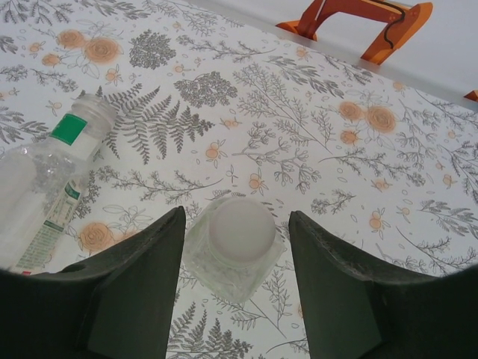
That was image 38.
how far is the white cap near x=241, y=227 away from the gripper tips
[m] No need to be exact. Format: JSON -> {"value_m": 0.01}
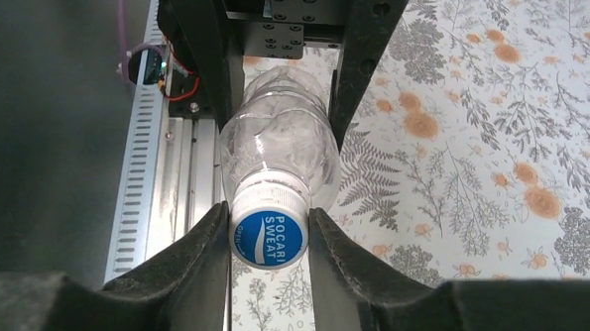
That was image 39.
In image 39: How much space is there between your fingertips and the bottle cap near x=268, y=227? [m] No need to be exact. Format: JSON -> {"value_m": 0.01}
